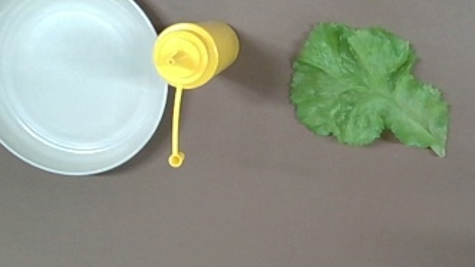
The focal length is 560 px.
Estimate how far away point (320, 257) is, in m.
0.580
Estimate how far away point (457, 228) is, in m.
0.563
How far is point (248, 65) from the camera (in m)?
0.540
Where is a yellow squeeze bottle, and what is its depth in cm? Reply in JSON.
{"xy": [194, 55], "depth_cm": 38.9}
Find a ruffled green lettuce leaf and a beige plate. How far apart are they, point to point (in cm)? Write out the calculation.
Ruffled green lettuce leaf: at (366, 89), depth: about 52.6 cm
Beige plate: at (63, 72), depth: about 54.6 cm
Difference in the image plane: about 29.7 cm
Depth difference = 54.6 - 52.6 = 2.0 cm
Total distance = sqrt(difference in the image plane^2 + depth difference^2) = sqrt(29.7^2 + 2.0^2) = 29.8 cm
